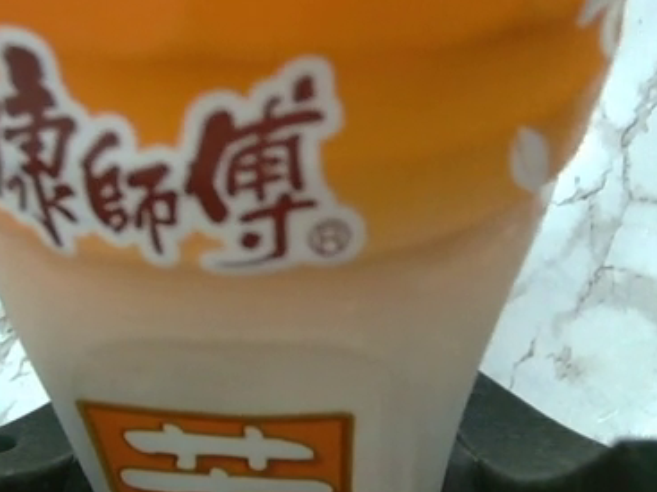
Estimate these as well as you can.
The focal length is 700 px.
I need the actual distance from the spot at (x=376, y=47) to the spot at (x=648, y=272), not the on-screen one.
I get 0.343 metres.
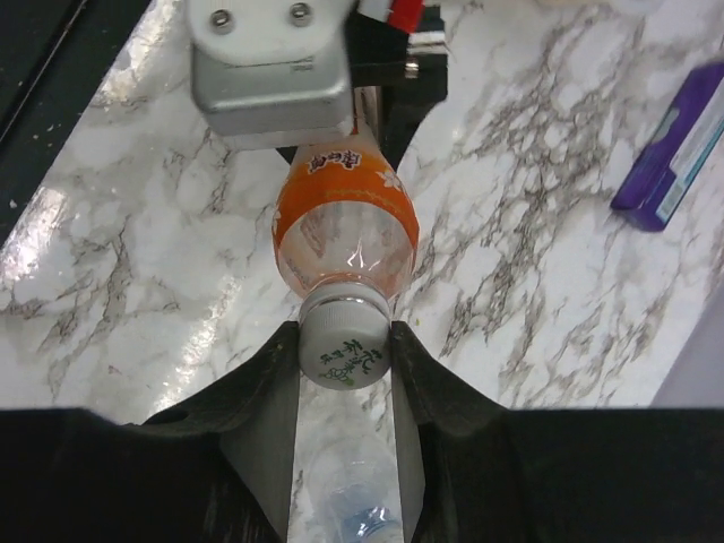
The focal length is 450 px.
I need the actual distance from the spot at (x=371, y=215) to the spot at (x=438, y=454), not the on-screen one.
I get 0.112 metres.
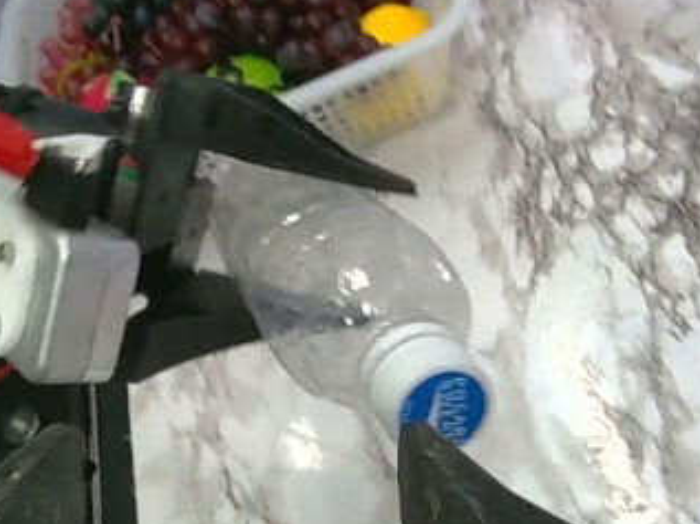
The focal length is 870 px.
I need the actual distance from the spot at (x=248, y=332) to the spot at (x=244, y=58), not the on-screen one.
I get 0.338 metres.
